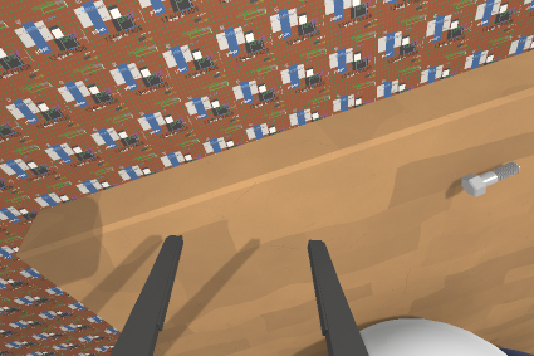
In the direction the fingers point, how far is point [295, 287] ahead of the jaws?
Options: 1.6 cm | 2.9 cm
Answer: 2.9 cm
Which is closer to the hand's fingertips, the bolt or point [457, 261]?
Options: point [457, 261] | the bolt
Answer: the bolt
